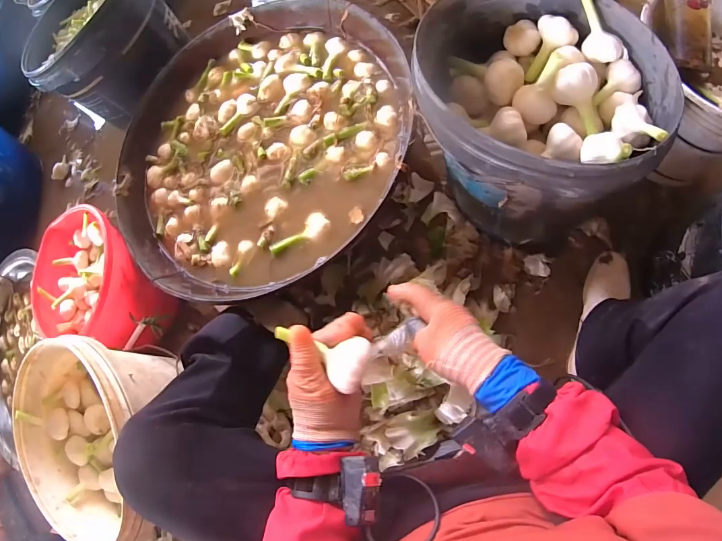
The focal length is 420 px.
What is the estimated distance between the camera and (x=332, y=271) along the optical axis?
0.760 meters

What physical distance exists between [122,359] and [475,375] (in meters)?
0.454

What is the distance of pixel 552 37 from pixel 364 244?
47.5 cm

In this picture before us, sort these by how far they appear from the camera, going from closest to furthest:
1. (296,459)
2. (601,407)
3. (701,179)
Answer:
(601,407)
(296,459)
(701,179)

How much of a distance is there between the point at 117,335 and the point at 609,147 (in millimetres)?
809

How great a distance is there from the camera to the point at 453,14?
46.3 centimetres

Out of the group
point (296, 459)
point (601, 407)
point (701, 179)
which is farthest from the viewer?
point (701, 179)

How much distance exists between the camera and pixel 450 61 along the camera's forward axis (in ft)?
1.789

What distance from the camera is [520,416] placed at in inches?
13.34

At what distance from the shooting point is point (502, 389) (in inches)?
13.79

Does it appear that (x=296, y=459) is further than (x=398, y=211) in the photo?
No

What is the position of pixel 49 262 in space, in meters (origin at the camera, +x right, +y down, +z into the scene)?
(-0.654, -0.005, 0.696)

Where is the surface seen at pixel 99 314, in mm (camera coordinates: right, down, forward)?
(-432, 80, 591)

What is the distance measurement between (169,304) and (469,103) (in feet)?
2.093

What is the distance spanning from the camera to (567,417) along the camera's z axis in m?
0.310

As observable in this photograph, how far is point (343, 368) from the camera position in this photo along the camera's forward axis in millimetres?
386

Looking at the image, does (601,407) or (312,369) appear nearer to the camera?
(601,407)

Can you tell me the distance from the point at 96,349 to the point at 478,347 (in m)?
0.472

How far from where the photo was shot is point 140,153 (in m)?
0.802

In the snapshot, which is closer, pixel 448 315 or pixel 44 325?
pixel 448 315

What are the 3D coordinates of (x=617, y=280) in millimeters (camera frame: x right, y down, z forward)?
(425, 23, 602)

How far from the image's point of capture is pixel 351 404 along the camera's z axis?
0.416 meters

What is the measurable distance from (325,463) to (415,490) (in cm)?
12.0
